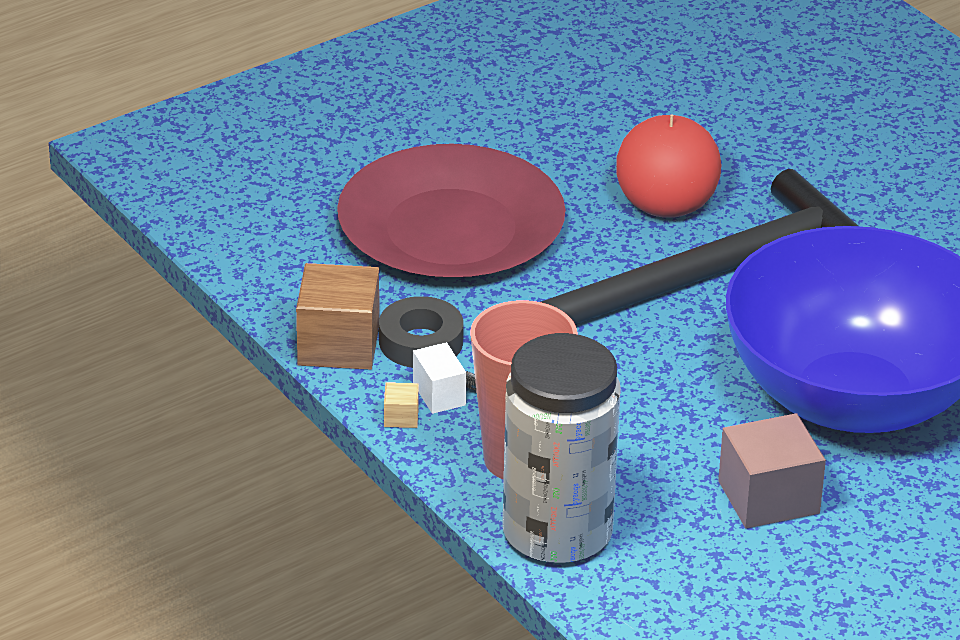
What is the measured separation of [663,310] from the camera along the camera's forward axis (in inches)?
92.74

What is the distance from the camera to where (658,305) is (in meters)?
2.36

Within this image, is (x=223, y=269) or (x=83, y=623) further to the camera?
(x=83, y=623)

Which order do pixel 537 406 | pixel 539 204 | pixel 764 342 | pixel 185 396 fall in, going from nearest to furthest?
pixel 537 406
pixel 764 342
pixel 539 204
pixel 185 396

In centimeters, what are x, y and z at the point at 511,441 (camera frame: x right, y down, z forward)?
(2.1, 8.1, 208.4)

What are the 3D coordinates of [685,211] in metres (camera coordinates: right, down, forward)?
(0.159, -0.084, 2.425)

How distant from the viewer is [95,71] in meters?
3.71

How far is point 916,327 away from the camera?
7.579 feet

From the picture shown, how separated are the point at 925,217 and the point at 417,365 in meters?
0.45

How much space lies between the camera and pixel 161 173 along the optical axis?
2.49 meters

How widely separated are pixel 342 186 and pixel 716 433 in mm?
409

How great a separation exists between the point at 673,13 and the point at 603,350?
677 mm

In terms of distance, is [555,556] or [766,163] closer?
[555,556]

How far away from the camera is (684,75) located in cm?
261.0

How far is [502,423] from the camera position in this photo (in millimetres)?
2161

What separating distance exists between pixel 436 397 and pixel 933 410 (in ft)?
1.16

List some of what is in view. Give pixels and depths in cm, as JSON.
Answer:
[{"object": "block", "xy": [771, 470], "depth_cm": 213.4}, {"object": "plate", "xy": [451, 210], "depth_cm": 244.6}]

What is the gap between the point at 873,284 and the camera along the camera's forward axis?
7.624 feet
